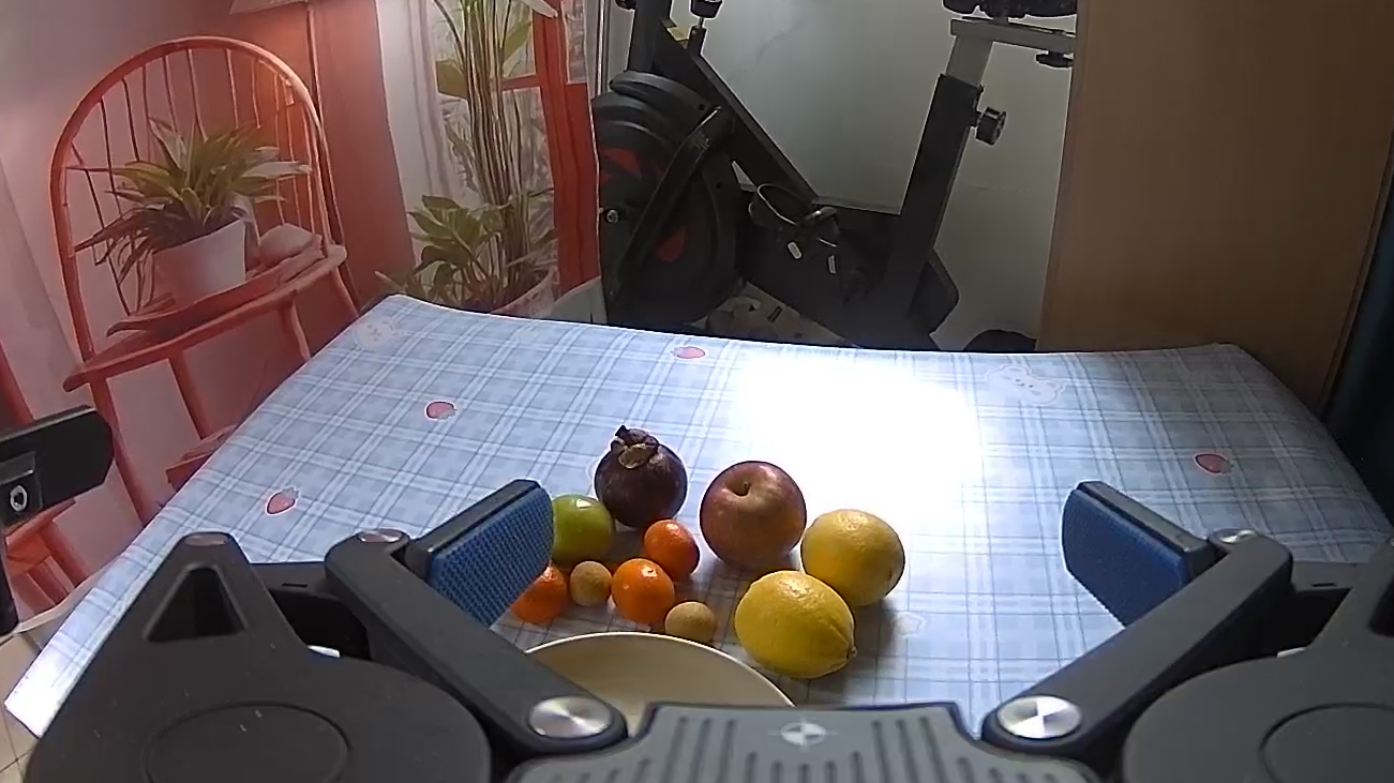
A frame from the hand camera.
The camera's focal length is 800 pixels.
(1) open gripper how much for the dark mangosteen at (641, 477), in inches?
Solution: 2.4 in
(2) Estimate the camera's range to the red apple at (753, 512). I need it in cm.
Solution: 45.9 cm
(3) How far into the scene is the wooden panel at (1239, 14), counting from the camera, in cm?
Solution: 60.6 cm
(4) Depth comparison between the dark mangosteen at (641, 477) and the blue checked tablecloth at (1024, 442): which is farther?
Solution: the blue checked tablecloth
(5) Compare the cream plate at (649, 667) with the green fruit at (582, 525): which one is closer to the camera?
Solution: the cream plate
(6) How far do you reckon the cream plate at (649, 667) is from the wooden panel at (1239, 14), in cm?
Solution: 68.4 cm
